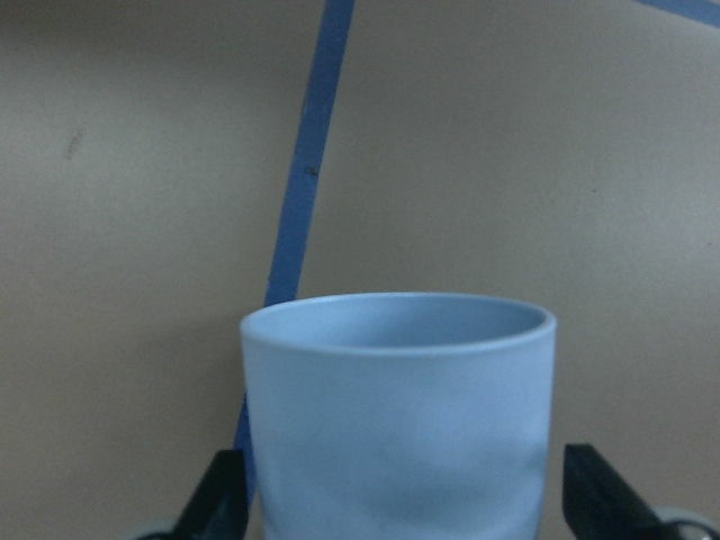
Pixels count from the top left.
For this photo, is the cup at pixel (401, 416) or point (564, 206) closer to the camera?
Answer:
The cup at pixel (401, 416)
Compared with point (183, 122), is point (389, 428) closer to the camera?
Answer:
Yep
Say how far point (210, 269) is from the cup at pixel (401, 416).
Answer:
9.0 centimetres
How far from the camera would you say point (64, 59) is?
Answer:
16.8 centimetres
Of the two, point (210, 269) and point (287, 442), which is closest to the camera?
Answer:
Point (287, 442)
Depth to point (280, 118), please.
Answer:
17.9 centimetres
